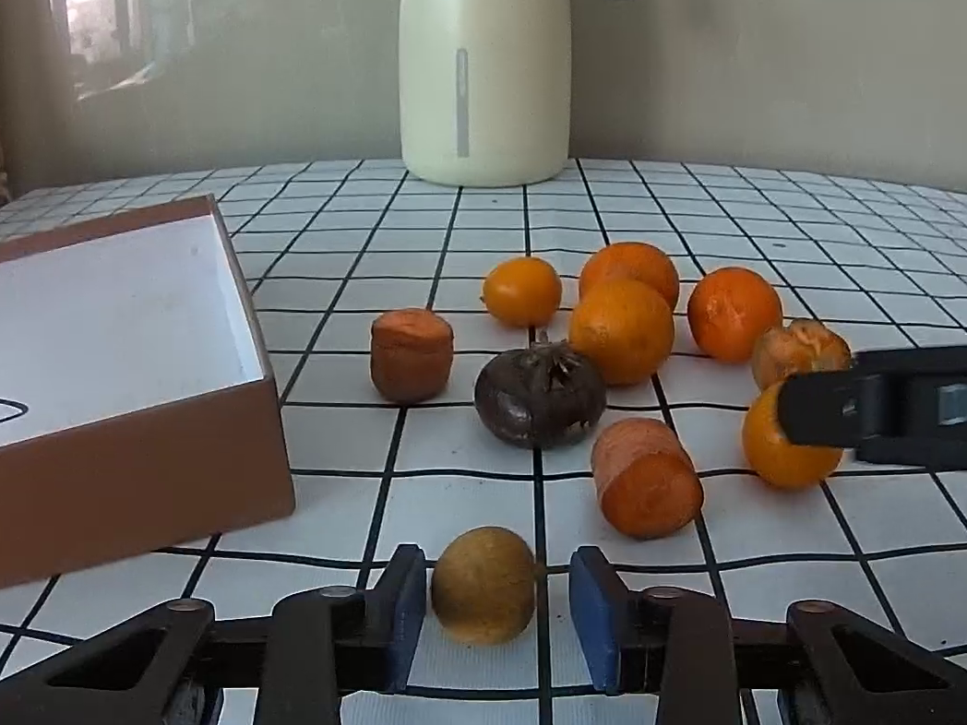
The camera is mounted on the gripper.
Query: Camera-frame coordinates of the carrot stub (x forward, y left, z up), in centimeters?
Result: (23.8, 3.0, 1.5)
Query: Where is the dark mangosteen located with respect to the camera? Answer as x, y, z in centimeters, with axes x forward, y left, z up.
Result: (21.3, -1.3, 0.0)
